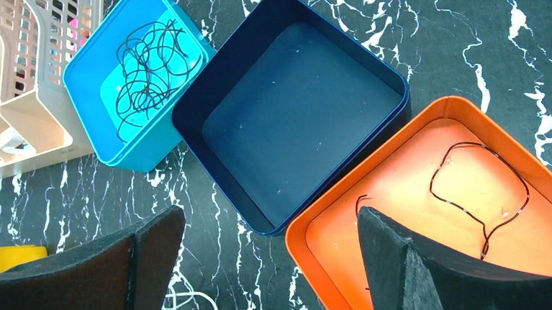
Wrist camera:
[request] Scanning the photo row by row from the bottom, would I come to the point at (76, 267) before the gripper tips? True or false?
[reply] True.
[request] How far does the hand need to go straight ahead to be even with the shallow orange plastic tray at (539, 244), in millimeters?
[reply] 29 mm.
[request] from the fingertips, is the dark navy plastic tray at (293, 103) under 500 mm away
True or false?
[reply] True.
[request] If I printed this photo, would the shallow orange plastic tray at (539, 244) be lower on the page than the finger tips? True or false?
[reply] True.
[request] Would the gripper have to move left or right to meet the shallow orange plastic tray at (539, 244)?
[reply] Right.
